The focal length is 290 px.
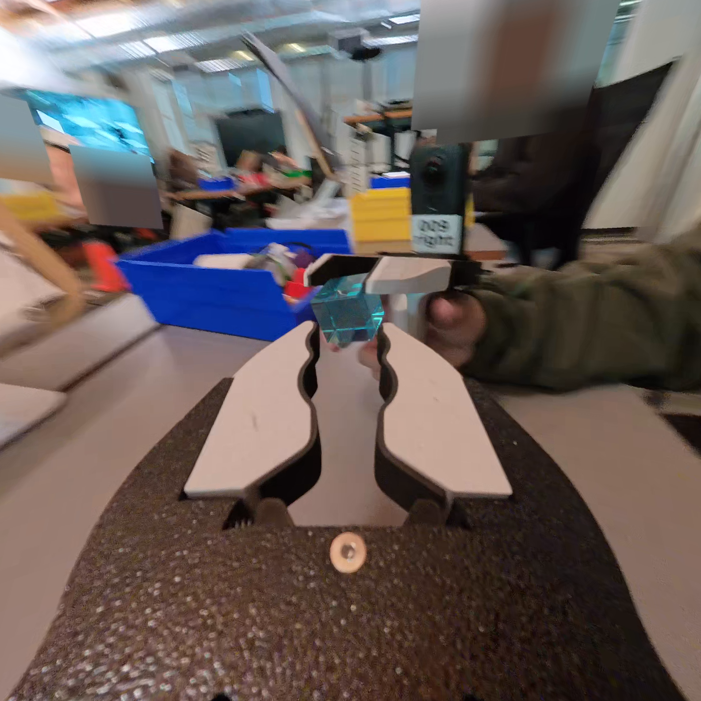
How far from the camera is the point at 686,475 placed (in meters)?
0.20

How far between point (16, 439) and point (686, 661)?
49.0 centimetres

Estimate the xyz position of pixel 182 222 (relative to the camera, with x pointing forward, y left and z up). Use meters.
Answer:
(3.019, 1.726, 1.317)

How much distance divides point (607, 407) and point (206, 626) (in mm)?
323

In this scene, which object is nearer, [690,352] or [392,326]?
[392,326]

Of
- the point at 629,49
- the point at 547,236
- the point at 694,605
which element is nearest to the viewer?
the point at 694,605

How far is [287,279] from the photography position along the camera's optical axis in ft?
1.46

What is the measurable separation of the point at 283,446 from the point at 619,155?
116.8cm

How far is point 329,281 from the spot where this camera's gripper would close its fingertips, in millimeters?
26

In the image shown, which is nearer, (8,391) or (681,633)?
(681,633)

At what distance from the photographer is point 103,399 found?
321 millimetres

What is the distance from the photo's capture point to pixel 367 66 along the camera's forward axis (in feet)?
12.47

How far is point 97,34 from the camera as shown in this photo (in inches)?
174.44

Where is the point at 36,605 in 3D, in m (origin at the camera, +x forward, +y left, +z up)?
(0.165, 0.176, -0.144)

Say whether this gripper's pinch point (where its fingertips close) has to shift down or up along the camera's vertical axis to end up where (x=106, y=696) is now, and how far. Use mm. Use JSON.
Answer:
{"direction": "down", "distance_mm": 53}

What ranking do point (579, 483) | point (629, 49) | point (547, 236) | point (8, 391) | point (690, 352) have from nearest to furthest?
point (579, 483), point (690, 352), point (8, 391), point (547, 236), point (629, 49)

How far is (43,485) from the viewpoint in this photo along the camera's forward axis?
23.3 centimetres

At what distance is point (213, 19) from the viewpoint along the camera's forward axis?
4388mm

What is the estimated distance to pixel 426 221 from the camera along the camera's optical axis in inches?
9.51

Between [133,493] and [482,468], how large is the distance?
75 millimetres

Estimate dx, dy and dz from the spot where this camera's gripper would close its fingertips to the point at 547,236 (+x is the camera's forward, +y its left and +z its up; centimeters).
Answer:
(77.2, -61.4, 34.6)

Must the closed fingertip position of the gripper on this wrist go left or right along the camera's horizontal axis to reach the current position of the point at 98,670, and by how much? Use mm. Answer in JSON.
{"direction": "left", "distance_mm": 32}

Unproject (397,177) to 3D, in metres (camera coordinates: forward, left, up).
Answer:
(1.345, -0.213, 0.793)

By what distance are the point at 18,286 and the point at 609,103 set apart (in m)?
1.37

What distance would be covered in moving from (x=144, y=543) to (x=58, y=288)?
0.37 m

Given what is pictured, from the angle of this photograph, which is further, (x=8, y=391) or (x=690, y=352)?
(x=8, y=391)

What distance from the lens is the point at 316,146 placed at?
1.00 meters
